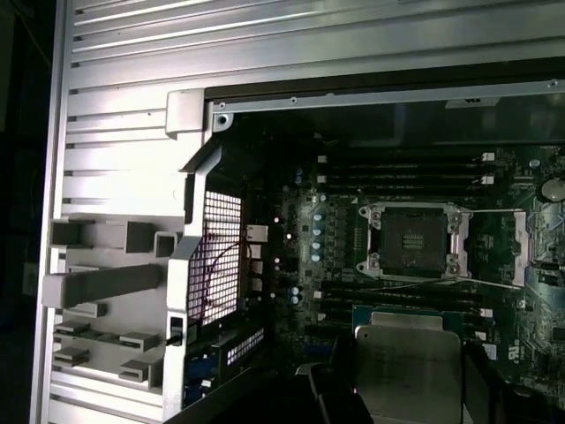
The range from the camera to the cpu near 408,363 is 14.8 cm.
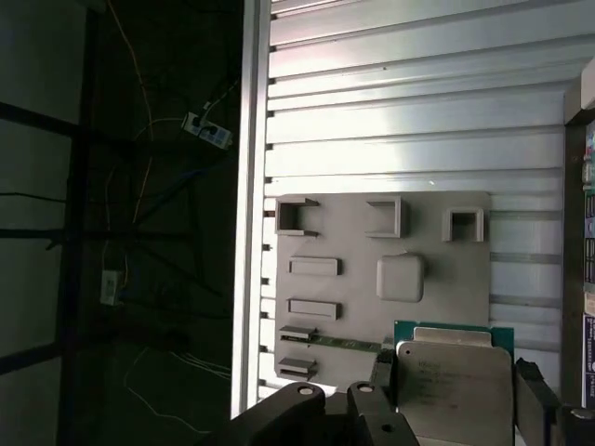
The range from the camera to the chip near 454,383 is 15.2 cm.
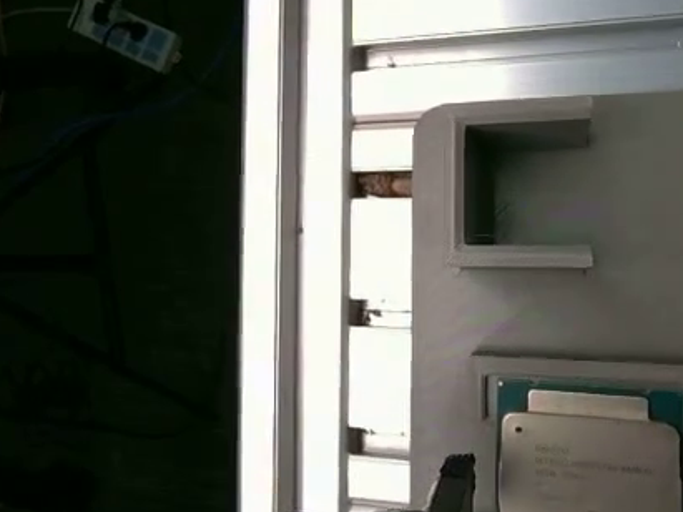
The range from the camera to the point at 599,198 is 13.7 cm.
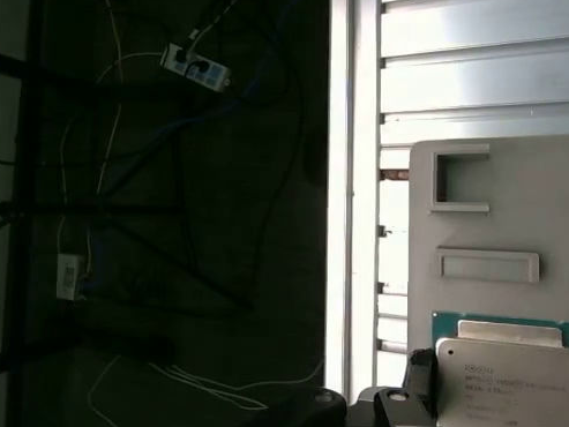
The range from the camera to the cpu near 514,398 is 13.4 cm.
